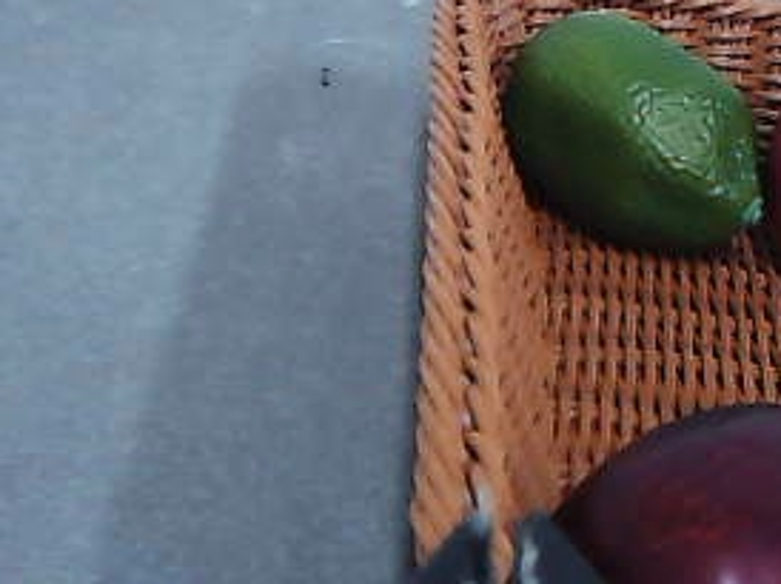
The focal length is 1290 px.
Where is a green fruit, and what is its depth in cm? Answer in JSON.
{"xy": [634, 135], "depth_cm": 34.9}
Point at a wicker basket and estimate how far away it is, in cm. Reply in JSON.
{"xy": [565, 340], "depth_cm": 33.5}
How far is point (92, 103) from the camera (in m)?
0.422
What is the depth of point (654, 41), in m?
0.368
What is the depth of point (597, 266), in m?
0.366
